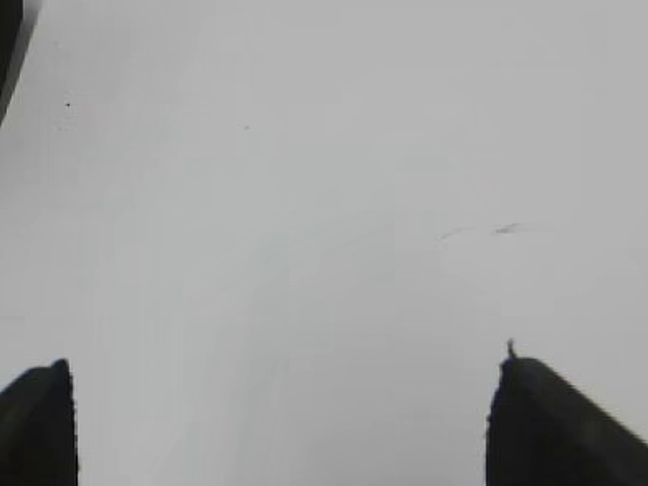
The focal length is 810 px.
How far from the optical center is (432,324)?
0.371 metres

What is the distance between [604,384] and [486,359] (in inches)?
1.98

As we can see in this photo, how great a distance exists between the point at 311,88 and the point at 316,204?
0.081 meters

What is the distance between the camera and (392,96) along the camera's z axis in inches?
17.84

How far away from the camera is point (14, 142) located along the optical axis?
0.427m

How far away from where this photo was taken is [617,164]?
0.428 meters

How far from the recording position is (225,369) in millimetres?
355

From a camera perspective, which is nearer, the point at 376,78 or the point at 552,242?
the point at 552,242

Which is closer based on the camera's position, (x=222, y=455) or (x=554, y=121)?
(x=222, y=455)

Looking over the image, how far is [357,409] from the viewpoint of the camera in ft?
1.135

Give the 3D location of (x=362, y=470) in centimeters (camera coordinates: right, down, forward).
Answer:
(1.6, 9.3, 33.1)

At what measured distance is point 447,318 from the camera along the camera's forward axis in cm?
37.3

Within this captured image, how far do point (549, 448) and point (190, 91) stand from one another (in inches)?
15.07

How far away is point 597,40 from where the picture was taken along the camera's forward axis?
1.582 ft

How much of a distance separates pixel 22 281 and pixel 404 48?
24.9 centimetres

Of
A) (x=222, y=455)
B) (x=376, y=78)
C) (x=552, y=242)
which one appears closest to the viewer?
(x=222, y=455)

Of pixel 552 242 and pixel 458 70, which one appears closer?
pixel 552 242

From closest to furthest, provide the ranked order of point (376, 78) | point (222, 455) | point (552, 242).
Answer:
point (222, 455), point (552, 242), point (376, 78)

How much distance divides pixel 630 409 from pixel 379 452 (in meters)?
0.109

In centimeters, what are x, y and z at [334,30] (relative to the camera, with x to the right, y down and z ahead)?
(0.6, -12.5, 48.3)

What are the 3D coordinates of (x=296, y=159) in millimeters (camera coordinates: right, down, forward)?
(-14, -44, 425)

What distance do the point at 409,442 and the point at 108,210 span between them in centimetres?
18.6

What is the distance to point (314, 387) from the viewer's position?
1.151 feet
